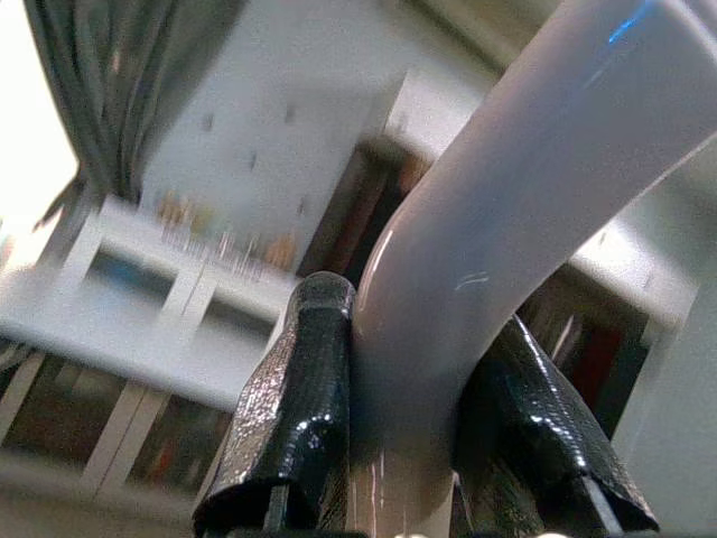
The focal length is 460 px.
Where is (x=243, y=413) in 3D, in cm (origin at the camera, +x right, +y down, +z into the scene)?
(-1.4, 1.9, 5.8)

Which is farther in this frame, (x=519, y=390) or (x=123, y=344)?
(x=123, y=344)

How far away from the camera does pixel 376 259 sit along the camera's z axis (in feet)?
0.219

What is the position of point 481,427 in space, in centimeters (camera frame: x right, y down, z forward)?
(1.7, 2.2, 6.1)

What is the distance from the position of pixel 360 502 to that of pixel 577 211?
2.29 inches

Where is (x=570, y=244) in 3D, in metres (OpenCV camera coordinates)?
(0.030, -0.003, 0.062)

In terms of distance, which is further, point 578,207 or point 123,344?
point 123,344

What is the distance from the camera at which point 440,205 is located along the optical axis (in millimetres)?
60

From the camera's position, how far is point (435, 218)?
60 millimetres

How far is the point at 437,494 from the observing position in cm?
7.8

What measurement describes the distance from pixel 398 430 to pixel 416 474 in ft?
0.034

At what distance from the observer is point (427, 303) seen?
0.061m

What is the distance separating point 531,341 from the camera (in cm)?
6.6

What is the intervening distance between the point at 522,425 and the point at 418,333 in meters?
0.017

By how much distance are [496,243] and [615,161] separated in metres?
0.018

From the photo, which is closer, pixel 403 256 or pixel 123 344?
pixel 403 256

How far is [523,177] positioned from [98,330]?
986mm

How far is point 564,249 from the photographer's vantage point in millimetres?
62

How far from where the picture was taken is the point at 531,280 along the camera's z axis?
6.2 centimetres

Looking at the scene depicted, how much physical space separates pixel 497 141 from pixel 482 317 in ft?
0.076

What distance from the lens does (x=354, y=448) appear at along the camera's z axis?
2.83 inches
